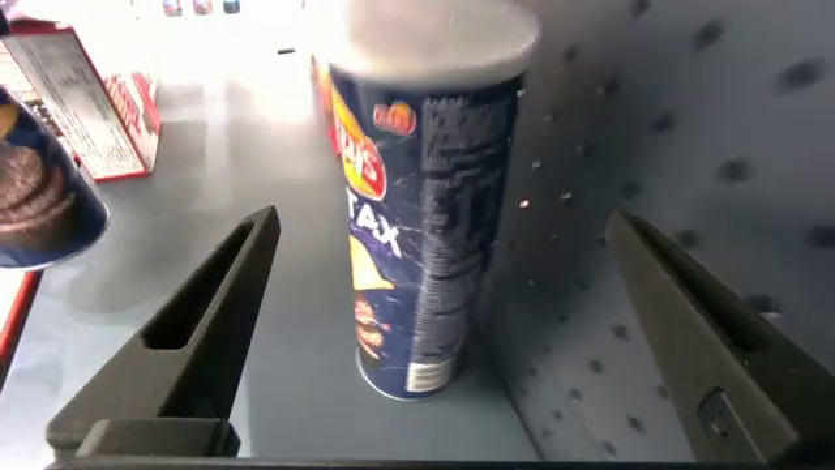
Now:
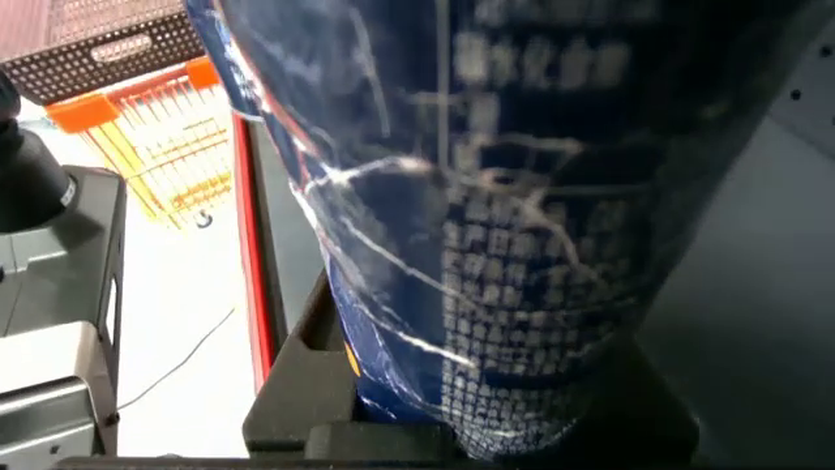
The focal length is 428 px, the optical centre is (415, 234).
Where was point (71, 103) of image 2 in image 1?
out of view
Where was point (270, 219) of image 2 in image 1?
[24, 330]
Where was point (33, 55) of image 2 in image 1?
out of view
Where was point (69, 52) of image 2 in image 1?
out of view
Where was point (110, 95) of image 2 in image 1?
out of view
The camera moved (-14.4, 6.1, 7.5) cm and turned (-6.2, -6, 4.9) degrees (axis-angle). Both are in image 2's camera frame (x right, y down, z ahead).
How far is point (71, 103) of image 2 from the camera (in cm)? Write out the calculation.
Match in image 1: out of view, so can't triangulate
Depth: about 57.7 cm
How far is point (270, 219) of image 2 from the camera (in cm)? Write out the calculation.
Match in image 1: (24, 330)
Lens distortion: small
With the camera's turn undone = (24, 330) rotated by (6.2, 6, -4.9) degrees = (113, 304)
Shift in x = 113 - 270 = -157 px
Pixels from centre = 113 - 415 = -302 px
Depth = (focal length * move right - pixels from centre * move ahead) / shift = (428 * (-14.4) - (-302) * 7.5) / (-157) = (-6163.2 - (-2265)) / (-157) = -3898.2 / (-157) = 24.8 cm
